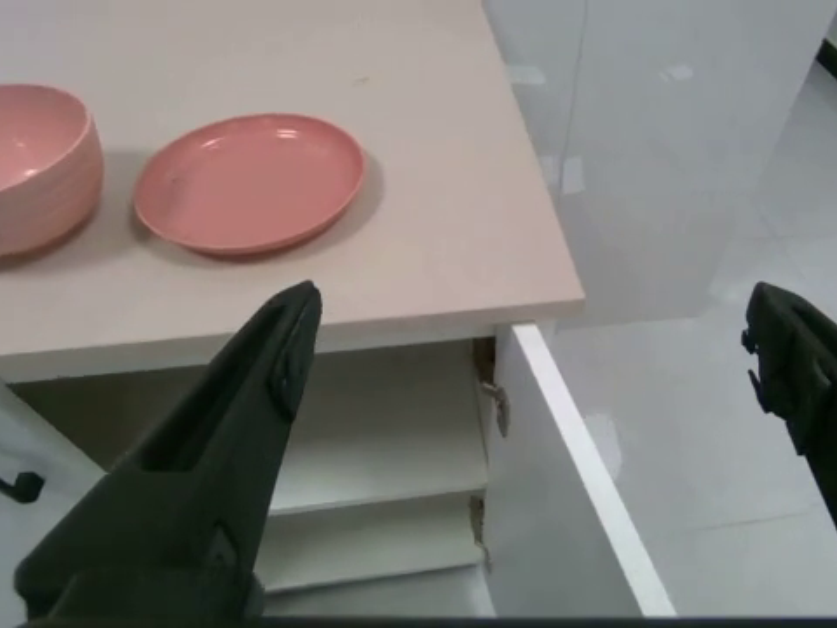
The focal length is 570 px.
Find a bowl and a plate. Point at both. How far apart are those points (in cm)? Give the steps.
Bowl: at (23, 154), depth: about 40.9 cm
Plate: at (248, 185), depth: about 42.0 cm
Gap in the image plane: about 16.0 cm
Depth gap = 42.0 - 40.9 = 1.1 cm
Straight-line distance = sqrt(gap in the image plane^2 + depth gap^2) = sqrt(16.0^2 + 1.1^2) = 16.0 cm
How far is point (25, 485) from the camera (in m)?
0.467
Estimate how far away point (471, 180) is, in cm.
42.2
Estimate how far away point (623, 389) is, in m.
1.162
